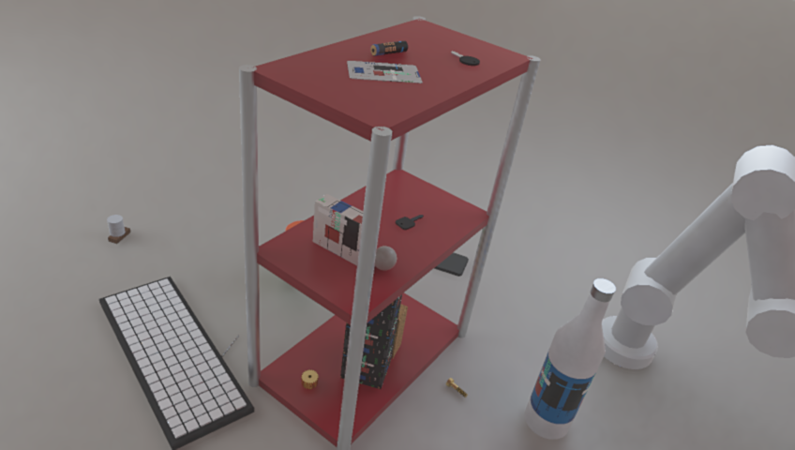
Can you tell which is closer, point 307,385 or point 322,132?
point 307,385

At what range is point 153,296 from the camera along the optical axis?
1.104 m

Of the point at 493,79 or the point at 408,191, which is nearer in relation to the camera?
the point at 493,79

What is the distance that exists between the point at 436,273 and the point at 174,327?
0.533 meters

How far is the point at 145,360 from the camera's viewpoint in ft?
3.232

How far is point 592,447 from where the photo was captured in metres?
0.976

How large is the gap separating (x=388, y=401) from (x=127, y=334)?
460mm

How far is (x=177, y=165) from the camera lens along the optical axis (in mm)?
1501

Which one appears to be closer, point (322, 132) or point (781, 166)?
point (781, 166)

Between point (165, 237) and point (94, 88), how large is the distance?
785 millimetres

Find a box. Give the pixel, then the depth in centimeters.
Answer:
(337, 227), 82.2 centimeters

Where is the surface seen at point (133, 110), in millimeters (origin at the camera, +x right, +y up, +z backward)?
(-748, 326, -1705)

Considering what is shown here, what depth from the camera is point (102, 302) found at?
3.545 feet

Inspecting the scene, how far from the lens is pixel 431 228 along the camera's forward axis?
3.053 ft

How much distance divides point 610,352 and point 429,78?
67.9 cm

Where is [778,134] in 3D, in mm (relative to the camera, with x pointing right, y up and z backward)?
(1367, 324, -2155)

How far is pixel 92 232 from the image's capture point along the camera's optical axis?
1252mm

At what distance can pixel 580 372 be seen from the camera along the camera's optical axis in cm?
88.4

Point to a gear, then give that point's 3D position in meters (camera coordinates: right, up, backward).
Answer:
(309, 379), at (-0.142, -0.250, -0.976)
